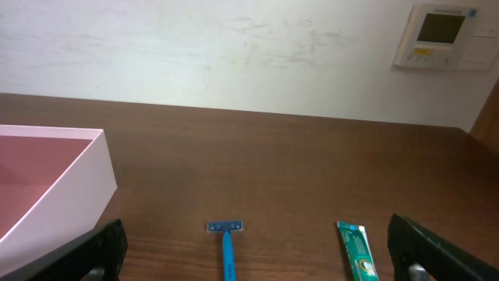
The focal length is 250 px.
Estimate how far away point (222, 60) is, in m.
0.58
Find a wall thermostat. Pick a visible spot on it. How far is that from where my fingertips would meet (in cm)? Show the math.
Where the fingertips would meet: pixel (246, 232), depth ≈ 9.5 cm
Wall thermostat: pixel (440, 35), depth ≈ 53.8 cm
Ahead = object depth − fingertip depth = 53.8 − 9.5 = 44.3 cm
Right of the fingertips ≈ 41.6 cm
Down from the fingertips ≈ -25.8 cm
Straight-line distance = √(ahead² + right² + down²) = √(44.3² + 41.6² + (-25.8)²) = 66.0 cm
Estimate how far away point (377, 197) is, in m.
0.38
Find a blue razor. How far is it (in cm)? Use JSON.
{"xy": [227, 246], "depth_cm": 26.9}
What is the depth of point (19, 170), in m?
0.33
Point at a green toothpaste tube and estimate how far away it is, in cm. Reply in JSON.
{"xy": [357, 250], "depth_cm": 27.8}
